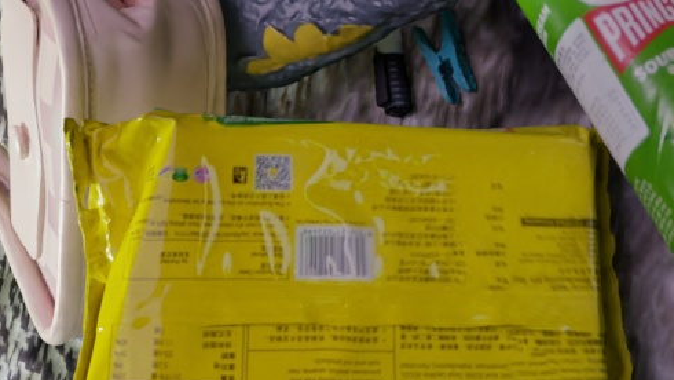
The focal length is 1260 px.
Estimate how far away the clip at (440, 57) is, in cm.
65.6
